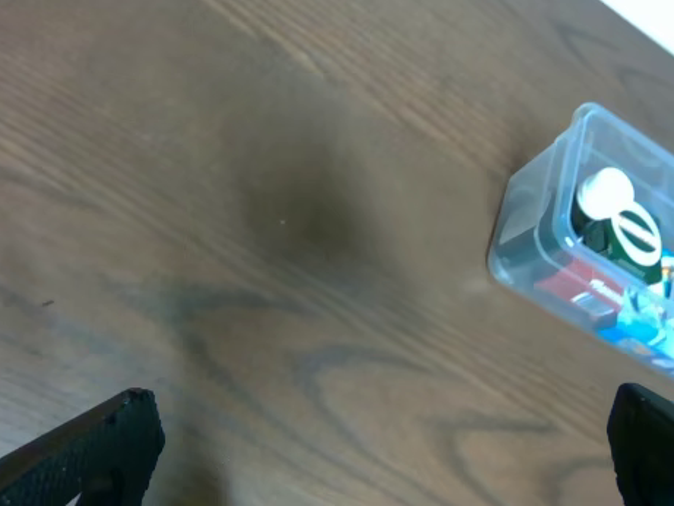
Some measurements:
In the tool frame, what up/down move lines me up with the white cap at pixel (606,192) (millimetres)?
down by 34
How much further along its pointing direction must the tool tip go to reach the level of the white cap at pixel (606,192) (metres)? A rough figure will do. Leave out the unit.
0.22
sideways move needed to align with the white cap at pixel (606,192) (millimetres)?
right by 152
